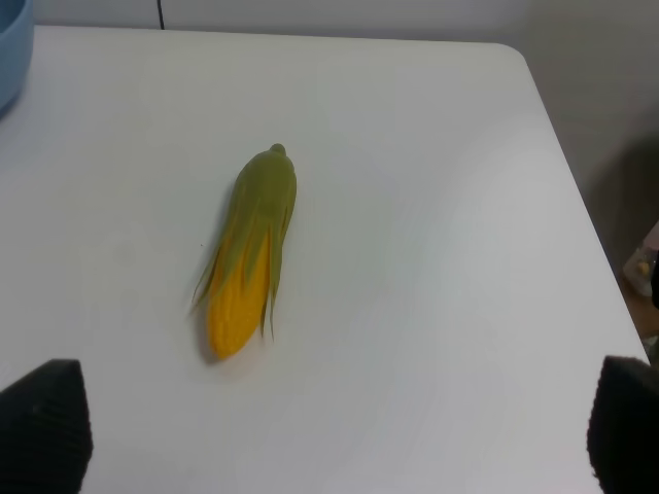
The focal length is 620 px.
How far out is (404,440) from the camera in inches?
15.32

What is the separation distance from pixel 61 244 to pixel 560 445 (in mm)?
376

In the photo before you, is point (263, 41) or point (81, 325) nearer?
point (81, 325)

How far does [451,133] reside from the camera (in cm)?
58.9

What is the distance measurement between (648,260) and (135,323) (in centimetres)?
101.3

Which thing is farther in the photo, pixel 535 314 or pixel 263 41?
pixel 263 41

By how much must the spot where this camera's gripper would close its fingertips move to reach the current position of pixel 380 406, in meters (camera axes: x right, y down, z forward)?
(0.030, 0.070, 0.283)

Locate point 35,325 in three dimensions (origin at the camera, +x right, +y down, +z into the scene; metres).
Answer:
(-0.197, 0.050, 0.423)

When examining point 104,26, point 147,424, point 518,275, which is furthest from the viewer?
point 104,26

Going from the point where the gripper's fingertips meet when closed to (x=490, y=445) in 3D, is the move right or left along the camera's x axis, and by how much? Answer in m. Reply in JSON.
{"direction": "right", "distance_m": 0.098}

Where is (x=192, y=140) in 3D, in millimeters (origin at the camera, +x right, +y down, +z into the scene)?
(-120, -99, 556)

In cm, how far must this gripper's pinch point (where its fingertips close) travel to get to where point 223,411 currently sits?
29.1

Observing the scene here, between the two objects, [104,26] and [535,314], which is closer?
[535,314]

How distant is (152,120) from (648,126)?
66.3 cm

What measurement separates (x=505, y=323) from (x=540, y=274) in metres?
0.059

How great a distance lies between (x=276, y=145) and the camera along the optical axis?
21.30 inches

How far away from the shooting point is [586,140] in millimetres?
867

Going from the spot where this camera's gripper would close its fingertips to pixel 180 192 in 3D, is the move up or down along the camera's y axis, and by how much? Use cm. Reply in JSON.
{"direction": "up", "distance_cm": 7.9}

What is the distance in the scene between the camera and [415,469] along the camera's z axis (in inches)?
14.88

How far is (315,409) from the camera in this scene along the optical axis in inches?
15.71

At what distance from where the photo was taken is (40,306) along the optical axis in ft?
1.420

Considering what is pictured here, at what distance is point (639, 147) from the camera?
0.888 meters

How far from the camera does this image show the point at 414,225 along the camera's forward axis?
1.669 feet

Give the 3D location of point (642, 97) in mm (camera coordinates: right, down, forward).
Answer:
(405, -198, 806)

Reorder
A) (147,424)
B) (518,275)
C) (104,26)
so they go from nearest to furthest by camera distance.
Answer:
1. (147,424)
2. (518,275)
3. (104,26)

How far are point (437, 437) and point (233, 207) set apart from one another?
21.9 cm

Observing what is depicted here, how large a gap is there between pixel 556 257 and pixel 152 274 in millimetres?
313
